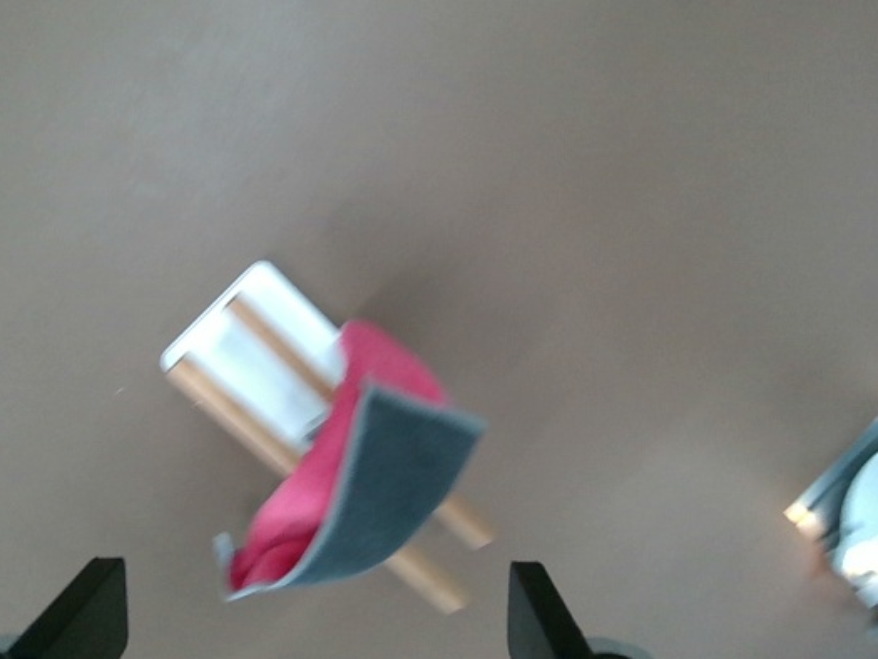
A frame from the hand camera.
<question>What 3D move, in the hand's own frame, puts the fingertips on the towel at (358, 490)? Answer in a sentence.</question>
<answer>The TCP reaches the towel at (358, 490) after a tool-frame translation of 0.8cm right, 3.3cm down and 15.7cm forward.</answer>
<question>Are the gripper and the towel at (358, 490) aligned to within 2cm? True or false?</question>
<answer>False.</answer>
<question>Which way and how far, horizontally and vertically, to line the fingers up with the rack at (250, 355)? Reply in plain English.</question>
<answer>7.4cm left and 1.4cm up to line up with the rack at (250, 355).</answer>
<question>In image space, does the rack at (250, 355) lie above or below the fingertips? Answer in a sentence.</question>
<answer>In the picture, the rack at (250, 355) is above the fingertips.</answer>
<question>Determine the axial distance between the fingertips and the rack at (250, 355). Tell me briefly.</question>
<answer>About 32.1cm along the axis.</answer>
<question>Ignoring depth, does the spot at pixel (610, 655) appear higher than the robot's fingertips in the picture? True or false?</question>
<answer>False.</answer>
